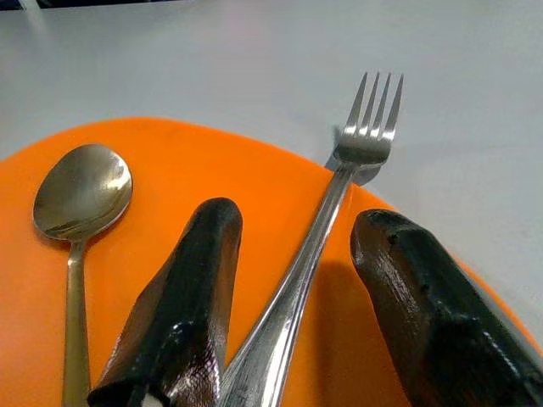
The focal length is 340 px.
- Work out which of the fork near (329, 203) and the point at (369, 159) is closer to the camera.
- the fork near (329, 203)
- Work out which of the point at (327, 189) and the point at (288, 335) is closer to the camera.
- the point at (288, 335)
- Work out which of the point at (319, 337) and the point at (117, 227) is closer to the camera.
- the point at (319, 337)
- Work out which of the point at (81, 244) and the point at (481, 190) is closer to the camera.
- the point at (81, 244)
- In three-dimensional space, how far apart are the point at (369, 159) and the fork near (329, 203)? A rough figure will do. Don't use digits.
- forty millimetres
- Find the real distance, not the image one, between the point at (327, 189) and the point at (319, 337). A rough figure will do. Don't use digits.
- sixty-one millimetres
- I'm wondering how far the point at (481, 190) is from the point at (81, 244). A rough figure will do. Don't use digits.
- one hundred sixty-seven millimetres
